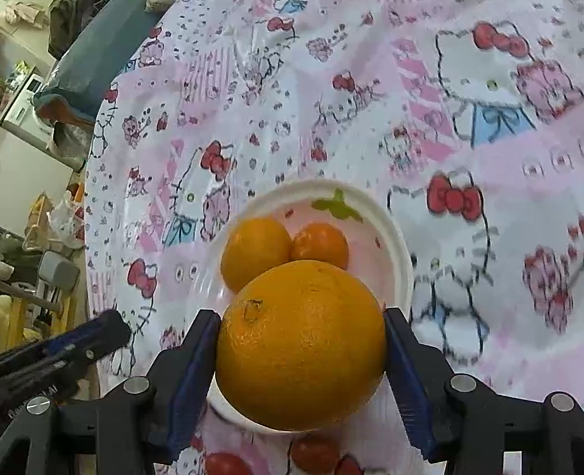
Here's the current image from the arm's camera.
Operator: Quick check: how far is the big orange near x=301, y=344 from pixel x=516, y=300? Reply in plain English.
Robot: Roughly 0.155m.
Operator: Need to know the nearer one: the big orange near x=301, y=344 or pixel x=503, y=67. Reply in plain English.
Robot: The big orange near x=301, y=344 is the nearer one.
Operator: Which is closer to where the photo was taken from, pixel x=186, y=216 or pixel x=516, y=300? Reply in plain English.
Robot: pixel x=516, y=300
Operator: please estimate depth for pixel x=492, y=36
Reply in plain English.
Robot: The camera is 0.232m from pixel x=492, y=36.
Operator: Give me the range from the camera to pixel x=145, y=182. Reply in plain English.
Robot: The depth is 0.441m.
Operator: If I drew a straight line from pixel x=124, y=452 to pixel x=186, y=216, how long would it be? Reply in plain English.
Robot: Just about 0.336m.
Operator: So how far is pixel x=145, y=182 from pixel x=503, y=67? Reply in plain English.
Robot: It's about 0.431m.
